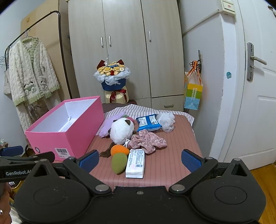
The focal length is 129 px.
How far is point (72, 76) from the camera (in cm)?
127.6
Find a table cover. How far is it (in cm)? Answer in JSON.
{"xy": [165, 165], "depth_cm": 31.5}
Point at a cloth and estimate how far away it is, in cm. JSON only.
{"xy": [148, 141], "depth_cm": 35.9}
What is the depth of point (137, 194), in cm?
5.4
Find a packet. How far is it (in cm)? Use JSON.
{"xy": [148, 122], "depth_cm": 46.5}
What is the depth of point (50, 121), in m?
0.452
